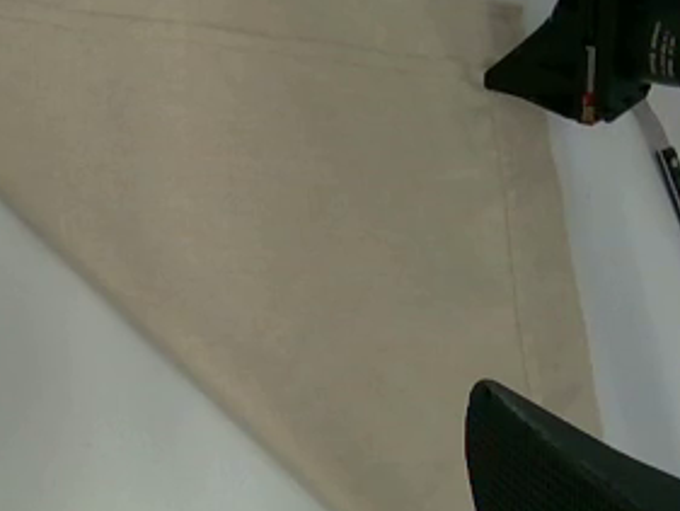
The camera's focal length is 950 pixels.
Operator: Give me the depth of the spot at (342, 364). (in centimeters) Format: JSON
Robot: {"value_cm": 55.4}
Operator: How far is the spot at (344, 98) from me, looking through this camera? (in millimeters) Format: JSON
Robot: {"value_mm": 599}
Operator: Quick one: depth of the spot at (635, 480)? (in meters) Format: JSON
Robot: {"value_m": 0.106}
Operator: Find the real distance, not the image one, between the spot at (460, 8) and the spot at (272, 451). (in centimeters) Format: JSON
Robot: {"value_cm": 33.6}
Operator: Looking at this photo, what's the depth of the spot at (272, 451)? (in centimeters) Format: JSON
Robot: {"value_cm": 51.7}
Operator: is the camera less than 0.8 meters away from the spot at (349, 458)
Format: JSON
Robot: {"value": true}
